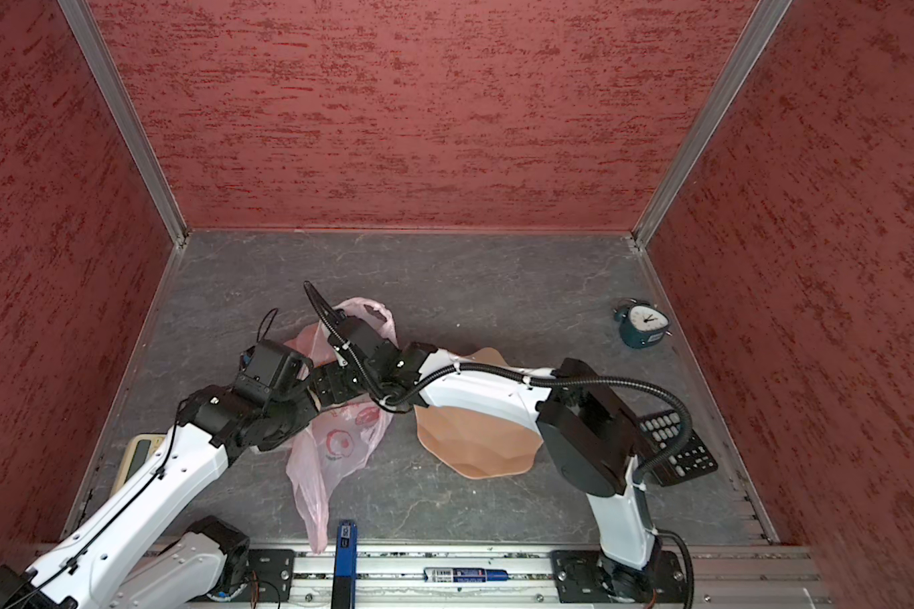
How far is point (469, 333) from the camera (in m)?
1.051
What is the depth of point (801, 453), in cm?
79.4
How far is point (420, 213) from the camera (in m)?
1.233
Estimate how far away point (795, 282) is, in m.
0.809
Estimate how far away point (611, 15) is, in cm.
86.0
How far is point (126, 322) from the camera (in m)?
1.038
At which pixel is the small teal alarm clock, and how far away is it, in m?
(643, 324), 1.018 m
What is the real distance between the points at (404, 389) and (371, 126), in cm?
61.1
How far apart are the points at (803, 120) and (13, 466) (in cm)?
136.0
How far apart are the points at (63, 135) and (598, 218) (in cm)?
117.6
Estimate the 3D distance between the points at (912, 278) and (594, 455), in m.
0.517
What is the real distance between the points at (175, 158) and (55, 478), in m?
0.679
